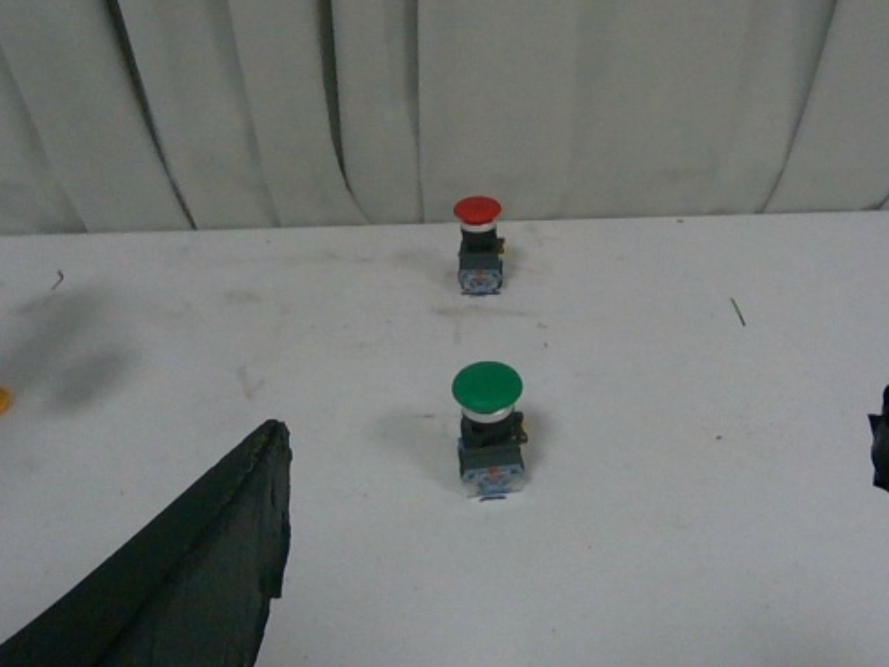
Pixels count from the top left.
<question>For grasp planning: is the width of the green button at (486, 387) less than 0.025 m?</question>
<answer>No.</answer>
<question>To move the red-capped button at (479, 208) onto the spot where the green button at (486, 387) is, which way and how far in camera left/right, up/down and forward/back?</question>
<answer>0.01 m to the right, 0.11 m down, 0.18 m back.</answer>
